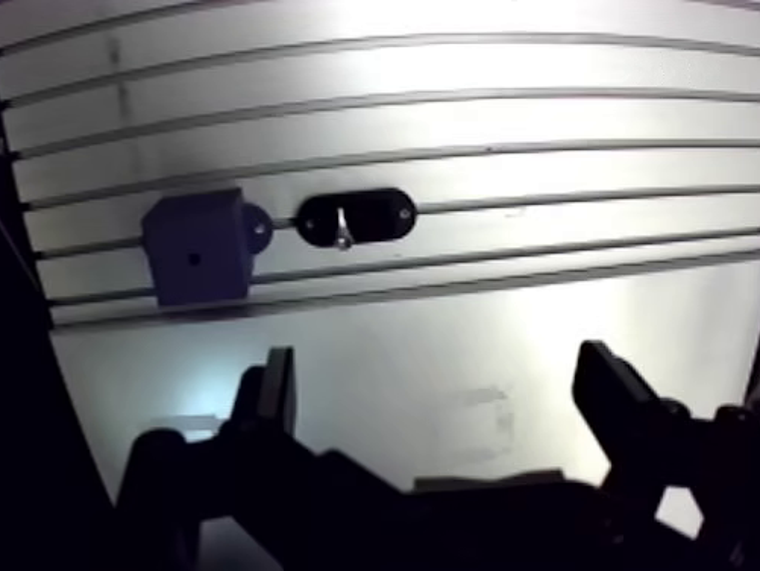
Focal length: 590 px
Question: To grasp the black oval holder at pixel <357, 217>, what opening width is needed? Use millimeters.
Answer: Approx. 45 mm

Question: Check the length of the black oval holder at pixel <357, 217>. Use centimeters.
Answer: Approx. 10.6 cm

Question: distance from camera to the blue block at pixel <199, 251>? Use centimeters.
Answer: Approx. 44.6 cm

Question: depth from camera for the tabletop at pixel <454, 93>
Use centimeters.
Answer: Approx. 47.8 cm

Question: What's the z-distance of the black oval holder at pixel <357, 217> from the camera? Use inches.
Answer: Approx. 19.6 in

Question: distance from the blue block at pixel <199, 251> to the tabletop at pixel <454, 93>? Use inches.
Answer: Approx. 10.0 in

